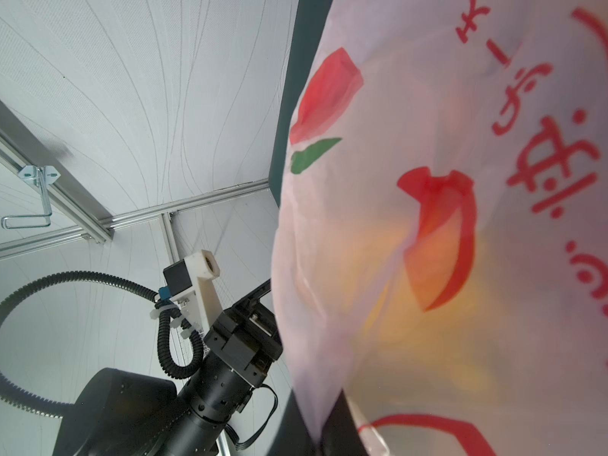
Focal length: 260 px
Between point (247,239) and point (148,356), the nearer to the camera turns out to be point (148,356).
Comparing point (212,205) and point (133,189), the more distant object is point (212,205).
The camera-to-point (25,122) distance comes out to 19.1 in.
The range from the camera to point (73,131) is 21.2 in.
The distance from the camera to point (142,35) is 17.7 in.
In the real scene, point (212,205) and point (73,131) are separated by 18.6 in, point to point.
